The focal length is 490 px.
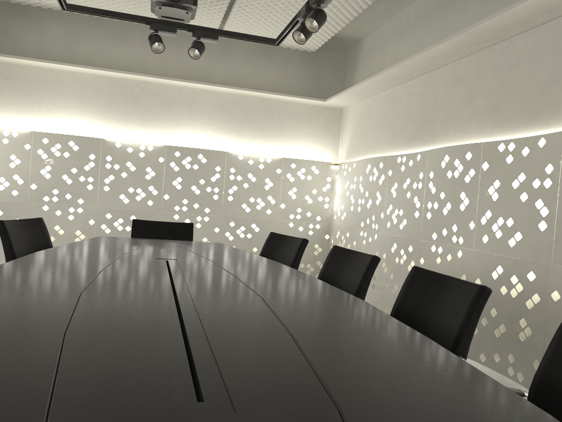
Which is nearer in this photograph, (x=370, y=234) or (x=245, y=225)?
(x=370, y=234)

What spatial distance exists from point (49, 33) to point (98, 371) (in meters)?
4.64

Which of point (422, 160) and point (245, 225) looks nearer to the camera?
point (422, 160)

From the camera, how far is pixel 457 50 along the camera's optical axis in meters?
3.15

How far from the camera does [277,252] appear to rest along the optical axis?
9.77ft

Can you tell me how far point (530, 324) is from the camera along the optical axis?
8.10ft

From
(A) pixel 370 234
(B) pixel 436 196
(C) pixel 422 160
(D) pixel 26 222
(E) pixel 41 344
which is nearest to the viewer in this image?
(E) pixel 41 344

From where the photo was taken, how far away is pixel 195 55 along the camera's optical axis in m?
3.32

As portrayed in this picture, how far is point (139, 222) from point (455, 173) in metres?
2.17

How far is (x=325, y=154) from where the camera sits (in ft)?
17.5

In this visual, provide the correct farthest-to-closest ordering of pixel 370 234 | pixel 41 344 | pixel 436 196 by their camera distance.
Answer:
pixel 370 234
pixel 436 196
pixel 41 344

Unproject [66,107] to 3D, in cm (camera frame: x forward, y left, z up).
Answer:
(465, 205, 98)

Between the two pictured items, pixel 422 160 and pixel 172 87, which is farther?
pixel 172 87

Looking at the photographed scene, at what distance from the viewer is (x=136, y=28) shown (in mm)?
4780

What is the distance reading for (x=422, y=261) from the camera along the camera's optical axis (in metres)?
3.60

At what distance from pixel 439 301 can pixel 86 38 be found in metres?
4.33

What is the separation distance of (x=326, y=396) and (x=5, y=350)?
0.57m

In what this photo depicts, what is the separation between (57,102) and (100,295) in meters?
3.85

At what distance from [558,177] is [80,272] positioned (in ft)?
7.18

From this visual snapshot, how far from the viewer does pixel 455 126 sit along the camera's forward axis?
10.9 feet

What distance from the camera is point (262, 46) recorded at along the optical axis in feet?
16.8

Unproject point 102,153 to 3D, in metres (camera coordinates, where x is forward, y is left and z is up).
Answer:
(4.61, 1.69, 0.54)

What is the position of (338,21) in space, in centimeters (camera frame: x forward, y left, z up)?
(407, -48, 158)
